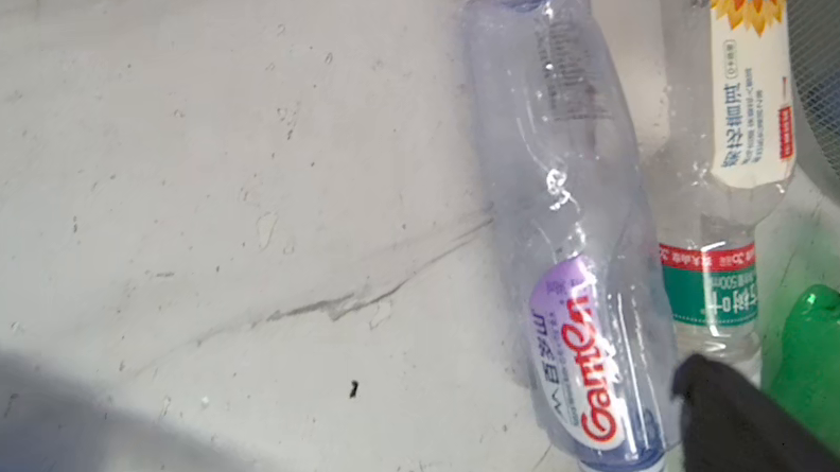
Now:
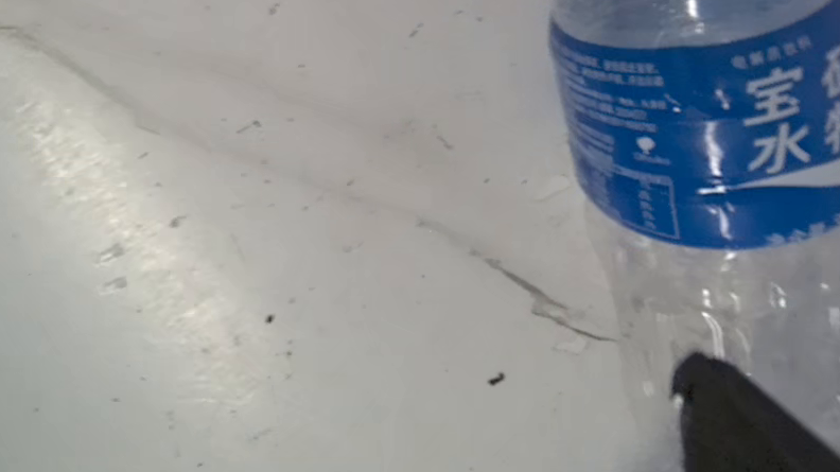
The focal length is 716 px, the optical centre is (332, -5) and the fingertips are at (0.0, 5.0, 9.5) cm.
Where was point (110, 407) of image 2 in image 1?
out of view
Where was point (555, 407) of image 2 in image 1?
[411, 366]
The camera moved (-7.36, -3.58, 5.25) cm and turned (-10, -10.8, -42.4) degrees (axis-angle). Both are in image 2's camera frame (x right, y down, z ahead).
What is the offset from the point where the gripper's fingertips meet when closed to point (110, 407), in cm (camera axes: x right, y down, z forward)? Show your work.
Same point in image 1: out of view, so can't triangulate
Estimated depth: about 21.6 cm
Right of the camera: about -6.7 cm
Down from the camera: about 11.7 cm
Offset = (right, down, depth) - fingertips = (-6.7, 11.7, 21.6) - (0.0, 5.0, 9.5) = (-6.7, 6.7, 12.1) cm
Between the fingers? no
